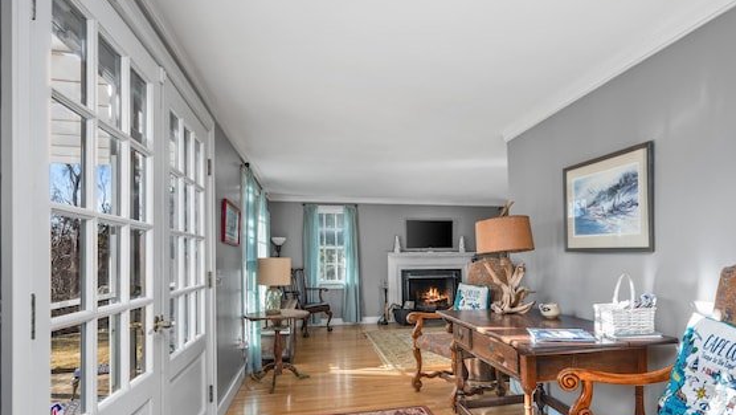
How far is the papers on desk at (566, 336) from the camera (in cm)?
202.9
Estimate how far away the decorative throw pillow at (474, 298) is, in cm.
360.2
